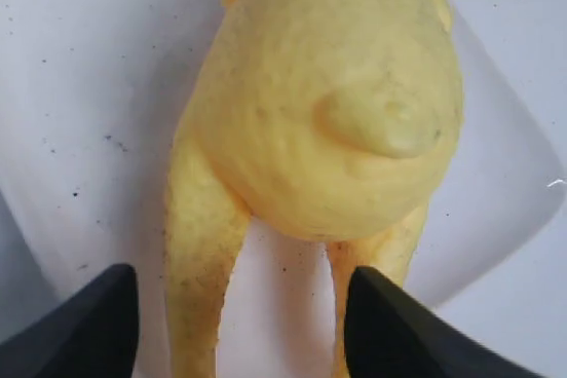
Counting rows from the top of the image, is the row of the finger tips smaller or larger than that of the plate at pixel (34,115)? larger
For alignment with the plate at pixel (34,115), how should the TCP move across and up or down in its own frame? left by 73 millimetres / up by 33 millimetres
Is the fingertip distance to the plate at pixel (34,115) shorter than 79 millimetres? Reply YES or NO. NO
